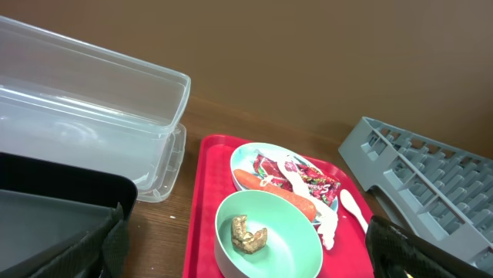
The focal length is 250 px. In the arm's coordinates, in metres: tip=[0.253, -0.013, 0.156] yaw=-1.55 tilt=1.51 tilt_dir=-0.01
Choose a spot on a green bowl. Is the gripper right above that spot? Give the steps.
Green bowl: pixel (288, 259)
Where the gripper would land: below the picture
Offset right in the picture ~ 0.112 m
Offset up in the picture ~ 0.118 m
Picture right, in the arm's axes = (cos(yaw), sin(yaw)) = (cos(-1.55), sin(-1.55)) = (0.021, -1.000)
Picture up, in the arm's axes = (-sin(yaw), cos(yaw)) = (1.000, 0.021)
Move = offset right * picture right + offset up * picture up = 0.112 * (0.021, -1.000) + 0.118 * (1.000, 0.021) = (0.120, -0.110) m
Goal = tip + move = (0.253, -0.013) + (0.120, -0.110) = (0.373, -0.123) m
Length of the move = sqrt(0.120**2 + (-0.110)**2) = 0.163 m
Lined up (within 0.02 m)? 0.163 >= 0.02, so no
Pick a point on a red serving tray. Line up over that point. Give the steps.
Red serving tray: pixel (347, 259)
Where the gripper would land: below the picture
Offset right in the picture ~ 0.205 m
Offset up in the picture ~ 0.142 m
Picture right, in the arm's axes = (cos(yaw), sin(yaw)) = (cos(-1.55), sin(-1.55)) = (0.021, -1.000)
Picture up, in the arm's axes = (-sin(yaw), cos(yaw)) = (1.000, 0.021)
Move = offset right * picture right + offset up * picture up = 0.205 * (0.021, -1.000) + 0.142 * (1.000, 0.021) = (0.146, -0.202) m
Goal = tip + move = (0.253, -0.013) + (0.146, -0.202) = (0.399, -0.215) m
Length of the move = sqrt(0.146**2 + (-0.202)**2) = 0.249 m
Lined up before moving (within 0.02 m)? 0.249 >= 0.02, so no
